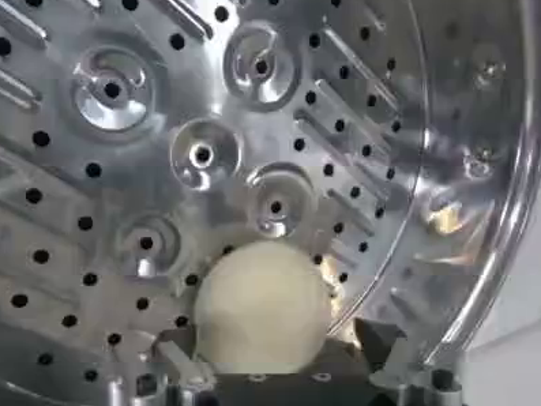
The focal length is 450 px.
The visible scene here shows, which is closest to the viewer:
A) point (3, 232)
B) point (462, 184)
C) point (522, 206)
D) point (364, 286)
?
point (3, 232)

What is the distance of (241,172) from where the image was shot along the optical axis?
0.229 metres

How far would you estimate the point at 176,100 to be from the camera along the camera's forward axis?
8.13 inches

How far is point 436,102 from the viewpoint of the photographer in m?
0.264

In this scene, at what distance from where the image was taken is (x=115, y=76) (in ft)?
0.631

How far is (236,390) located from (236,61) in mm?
153

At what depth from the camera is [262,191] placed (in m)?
0.237

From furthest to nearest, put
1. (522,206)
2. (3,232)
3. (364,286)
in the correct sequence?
(364,286)
(522,206)
(3,232)

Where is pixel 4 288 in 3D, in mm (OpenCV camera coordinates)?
(-117, 37, 190)

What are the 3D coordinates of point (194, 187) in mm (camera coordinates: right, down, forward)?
(-38, -8, 220)

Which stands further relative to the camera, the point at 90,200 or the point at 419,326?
the point at 419,326

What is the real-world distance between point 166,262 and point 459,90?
18.2cm

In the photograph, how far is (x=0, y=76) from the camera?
0.566ft

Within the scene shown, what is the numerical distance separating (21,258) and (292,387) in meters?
0.139

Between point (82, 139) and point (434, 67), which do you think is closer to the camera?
point (82, 139)

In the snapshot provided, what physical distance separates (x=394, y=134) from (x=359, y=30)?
0.206 feet

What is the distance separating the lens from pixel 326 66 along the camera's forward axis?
0.778 feet

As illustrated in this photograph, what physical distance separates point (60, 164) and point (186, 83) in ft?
0.218

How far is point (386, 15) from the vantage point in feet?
0.808

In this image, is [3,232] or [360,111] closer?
[3,232]

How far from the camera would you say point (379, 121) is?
10.30 inches

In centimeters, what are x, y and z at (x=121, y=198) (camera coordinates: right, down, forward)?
(-6.9, -0.2, 20.6)

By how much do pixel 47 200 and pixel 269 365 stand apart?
4.91 inches
